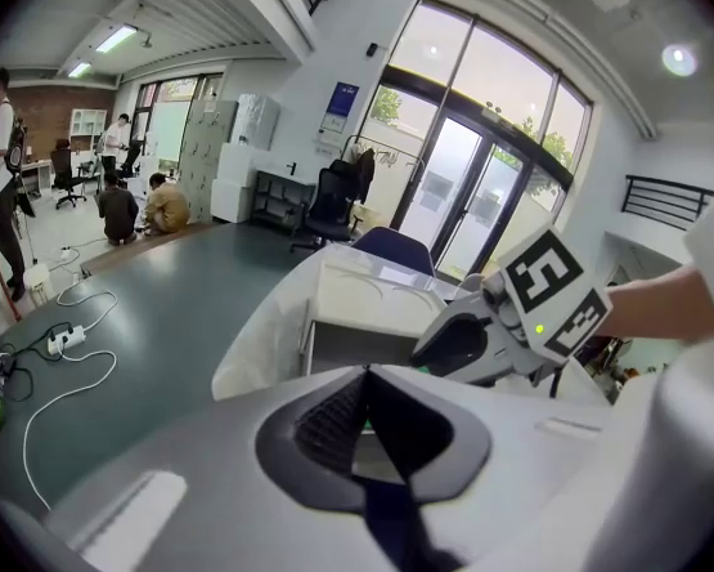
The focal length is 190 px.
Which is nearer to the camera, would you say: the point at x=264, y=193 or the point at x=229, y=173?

The point at x=229, y=173

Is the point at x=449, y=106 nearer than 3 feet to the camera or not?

Nope

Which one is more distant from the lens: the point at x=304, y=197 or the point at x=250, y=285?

The point at x=304, y=197

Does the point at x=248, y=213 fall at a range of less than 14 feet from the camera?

Yep

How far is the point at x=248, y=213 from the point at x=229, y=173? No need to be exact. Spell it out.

Two feet

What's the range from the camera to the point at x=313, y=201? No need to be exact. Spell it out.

Seven feet

